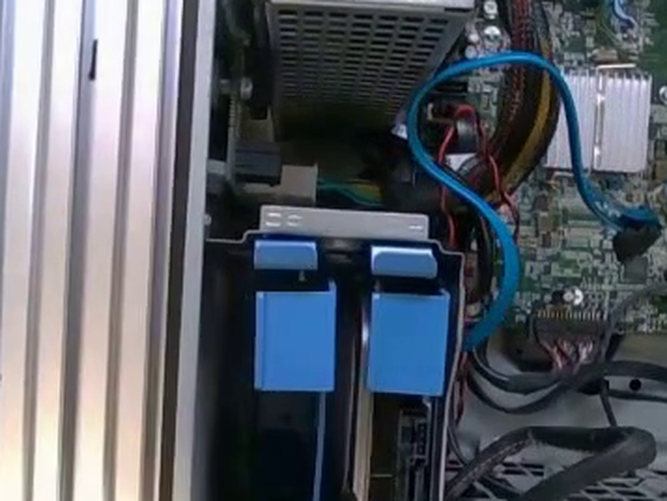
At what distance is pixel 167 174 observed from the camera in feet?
1.125

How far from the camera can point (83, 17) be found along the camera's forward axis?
0.347 meters

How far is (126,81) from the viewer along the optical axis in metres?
0.345

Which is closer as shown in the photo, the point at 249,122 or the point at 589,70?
the point at 249,122

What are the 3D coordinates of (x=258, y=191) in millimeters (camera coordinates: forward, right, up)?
(225, -23, 17)

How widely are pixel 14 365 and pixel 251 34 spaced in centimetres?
20.6

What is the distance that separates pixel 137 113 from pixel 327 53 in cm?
14.7

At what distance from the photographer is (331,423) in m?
0.217

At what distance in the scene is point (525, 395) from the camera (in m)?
0.342

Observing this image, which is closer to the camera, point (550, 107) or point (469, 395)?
point (550, 107)

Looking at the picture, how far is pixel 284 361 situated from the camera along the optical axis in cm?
19.1

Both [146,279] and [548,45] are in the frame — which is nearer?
[548,45]

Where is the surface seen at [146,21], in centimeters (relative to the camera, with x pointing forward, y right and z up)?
(34.8, -8.7, 10.6)

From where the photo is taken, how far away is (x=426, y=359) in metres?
0.193

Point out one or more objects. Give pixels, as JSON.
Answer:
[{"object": "thin light-blue cable", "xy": [492, 214]}]

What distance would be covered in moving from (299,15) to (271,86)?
38mm

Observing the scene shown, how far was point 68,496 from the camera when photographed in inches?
12.98

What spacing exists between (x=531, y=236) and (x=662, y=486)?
0.388 feet
